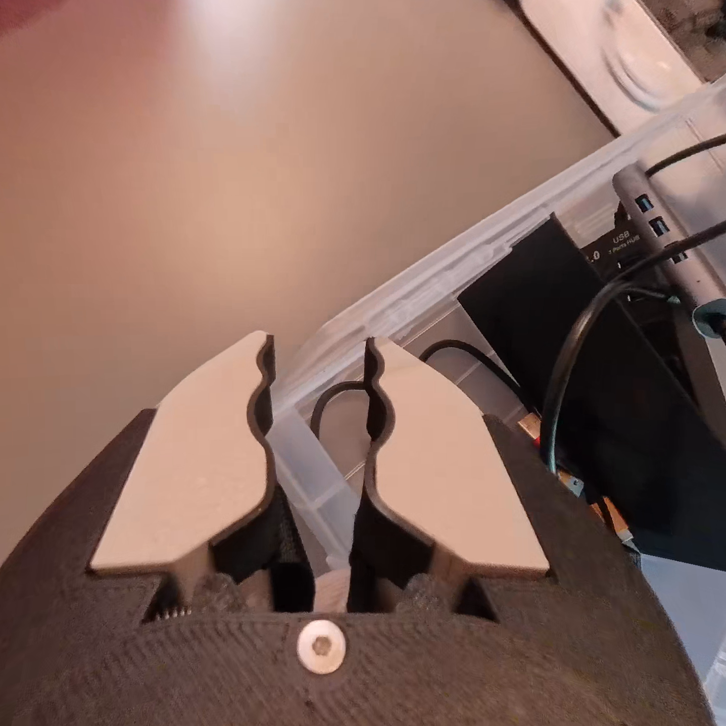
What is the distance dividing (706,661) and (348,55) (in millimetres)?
393

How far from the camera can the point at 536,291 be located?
21.1 cm

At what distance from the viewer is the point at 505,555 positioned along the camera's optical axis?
0.220ft

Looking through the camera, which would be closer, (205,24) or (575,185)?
(575,185)

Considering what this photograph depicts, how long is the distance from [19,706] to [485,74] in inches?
15.70

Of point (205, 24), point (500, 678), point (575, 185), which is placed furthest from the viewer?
point (205, 24)

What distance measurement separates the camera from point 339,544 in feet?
0.54

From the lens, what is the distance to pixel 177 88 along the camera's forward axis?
213mm

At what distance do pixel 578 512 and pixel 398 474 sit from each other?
3.1cm

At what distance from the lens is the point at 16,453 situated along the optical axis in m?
0.14

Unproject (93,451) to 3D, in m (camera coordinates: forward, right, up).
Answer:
(0.155, -0.110, -0.036)

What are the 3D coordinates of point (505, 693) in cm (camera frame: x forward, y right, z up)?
(4.8, 1.6, -3.8)

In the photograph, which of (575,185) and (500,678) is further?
(575,185)

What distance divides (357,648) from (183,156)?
23.0cm

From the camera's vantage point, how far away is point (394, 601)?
0.567ft

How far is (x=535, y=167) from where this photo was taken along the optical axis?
0.31 meters

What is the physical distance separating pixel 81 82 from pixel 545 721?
0.927ft

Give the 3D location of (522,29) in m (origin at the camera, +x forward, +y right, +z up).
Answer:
(0.353, 0.128, 0.274)

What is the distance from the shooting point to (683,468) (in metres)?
0.21

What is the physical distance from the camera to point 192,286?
0.620ft

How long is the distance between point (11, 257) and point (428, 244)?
213 mm

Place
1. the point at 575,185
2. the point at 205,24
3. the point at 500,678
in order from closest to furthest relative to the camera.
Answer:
the point at 500,678 → the point at 575,185 → the point at 205,24
